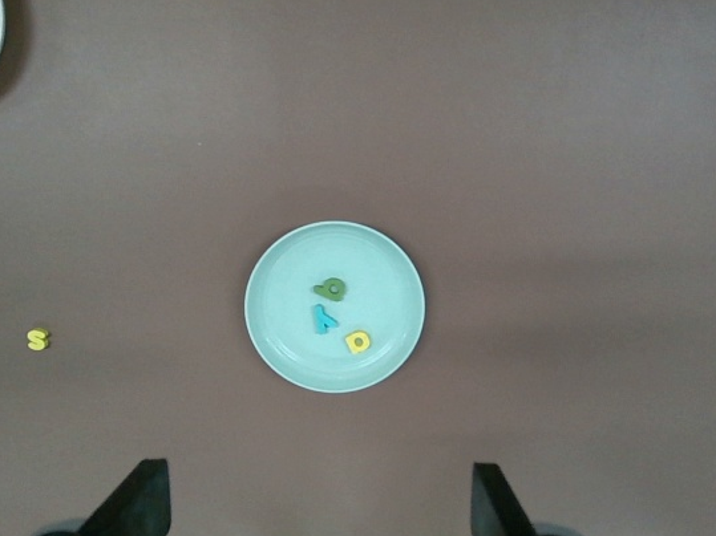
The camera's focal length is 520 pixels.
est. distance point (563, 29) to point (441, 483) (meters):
0.542
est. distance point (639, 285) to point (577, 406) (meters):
0.164
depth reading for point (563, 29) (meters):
0.531
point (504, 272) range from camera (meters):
0.586
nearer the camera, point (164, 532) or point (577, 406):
point (164, 532)
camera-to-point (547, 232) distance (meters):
0.576
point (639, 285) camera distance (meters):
0.591
